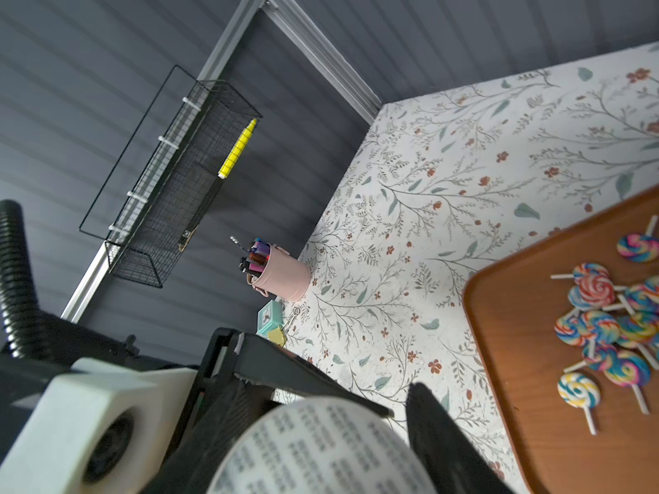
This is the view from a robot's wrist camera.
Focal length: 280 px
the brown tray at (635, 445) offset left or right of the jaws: 22.7 centimetres to the right
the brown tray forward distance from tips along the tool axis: 6.2 centimetres
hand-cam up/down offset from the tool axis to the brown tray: 13.1 centimetres down
